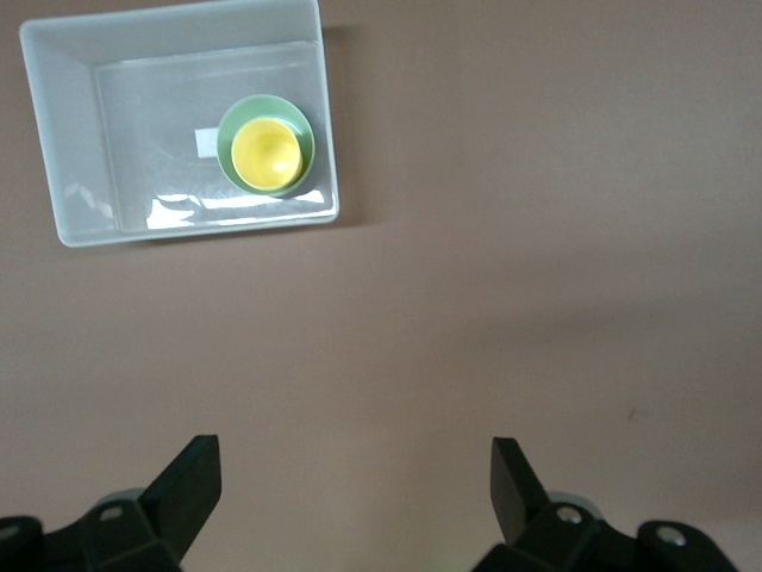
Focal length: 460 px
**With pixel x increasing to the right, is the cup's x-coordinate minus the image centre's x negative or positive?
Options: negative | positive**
negative

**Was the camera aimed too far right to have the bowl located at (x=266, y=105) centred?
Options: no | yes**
yes

